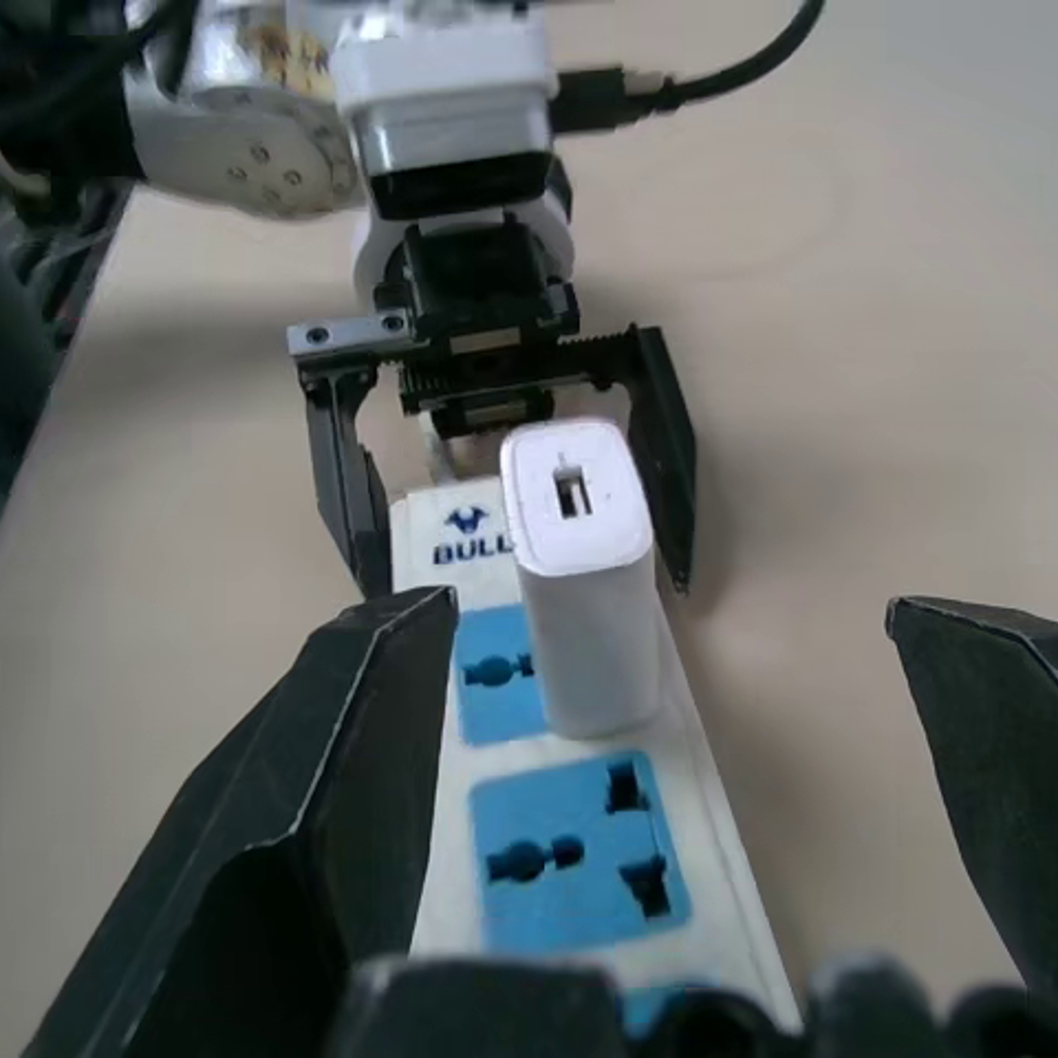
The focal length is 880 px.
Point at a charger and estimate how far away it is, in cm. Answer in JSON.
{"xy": [583, 576], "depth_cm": 13.7}
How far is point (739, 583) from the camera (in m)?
0.23
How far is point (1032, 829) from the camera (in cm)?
7.4
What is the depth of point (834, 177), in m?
0.41
